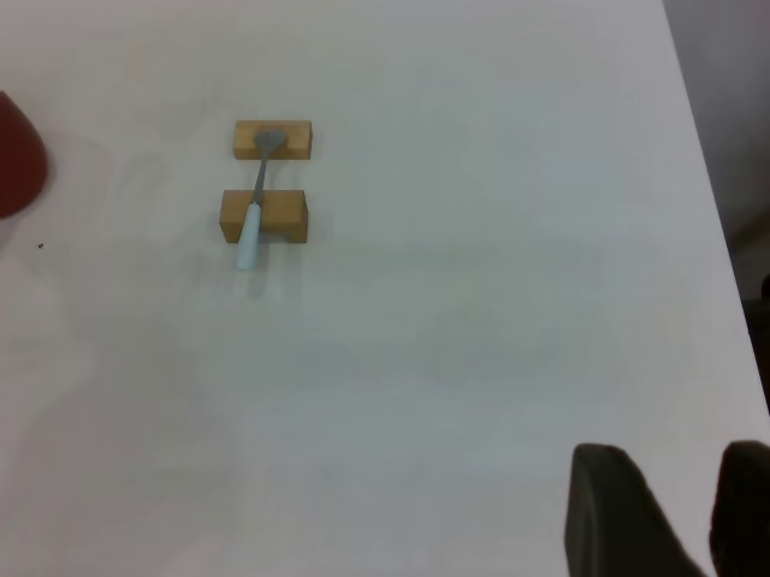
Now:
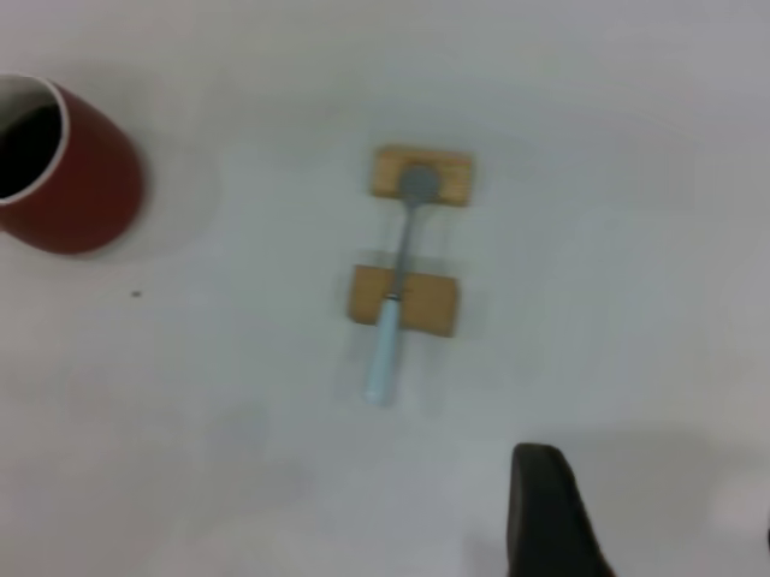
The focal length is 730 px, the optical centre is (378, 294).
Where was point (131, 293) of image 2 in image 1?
[37, 245]
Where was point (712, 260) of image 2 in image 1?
[487, 173]
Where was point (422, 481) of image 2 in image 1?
[292, 342]
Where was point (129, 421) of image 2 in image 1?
[36, 337]
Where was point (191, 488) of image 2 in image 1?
[95, 378]
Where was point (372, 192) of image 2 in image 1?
[234, 155]
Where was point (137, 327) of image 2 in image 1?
[42, 268]
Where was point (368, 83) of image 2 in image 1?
[226, 89]
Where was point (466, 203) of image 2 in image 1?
[309, 156]
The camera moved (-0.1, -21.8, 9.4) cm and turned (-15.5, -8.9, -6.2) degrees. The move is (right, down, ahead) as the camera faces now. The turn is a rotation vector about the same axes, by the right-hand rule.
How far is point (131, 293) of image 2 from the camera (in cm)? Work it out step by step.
In image 1: (37, 245)
Lens distortion: small
With the camera's turn undone = (37, 245) rotated by (15.5, 8.9, 6.2) degrees = (169, 15)
Disparity in y = 15 - 293 = -278 px
Pixels from centre = 15 - 294 = -279 px
Depth = (focal length × move down - pixels from centre × move ahead) / disparity = (730 × (-21.8) - (-279) × 9.4) / (-278) = (-15914 - (-2622.6)) / (-278) = -13291.4 / (-278) = 47.8 cm
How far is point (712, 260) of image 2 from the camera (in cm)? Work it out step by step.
In image 1: (487, 173)
Lens distortion: small
With the camera's turn undone = (487, 173) rotated by (15.5, 8.9, 6.2) degrees = (648, -33)
Disparity in y = -33 - 260 = -293 px
Pixels from centre = -33 - 294 = -327 px
Depth = (focal length × move down - pixels from centre × move ahead) / disparity = (730 × (-21.8) - (-327) × 9.4) / (-293) = (-15914 - (-3073.8)) / (-293) = -12840.2 / (-293) = 43.8 cm
